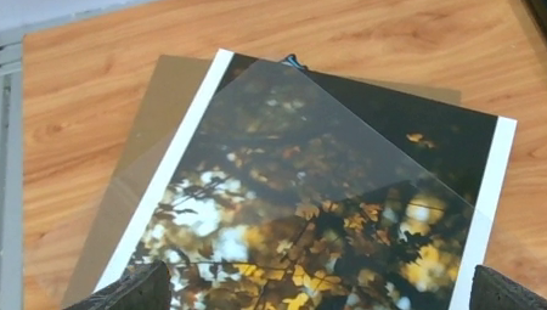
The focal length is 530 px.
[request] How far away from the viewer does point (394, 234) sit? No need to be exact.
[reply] Maybe 43 centimetres.
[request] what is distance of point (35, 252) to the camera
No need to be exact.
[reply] The camera is 49 centimetres from point (35, 252).
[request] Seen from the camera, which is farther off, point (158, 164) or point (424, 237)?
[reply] That's point (158, 164).
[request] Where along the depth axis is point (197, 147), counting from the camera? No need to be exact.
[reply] Its depth is about 50 centimetres.
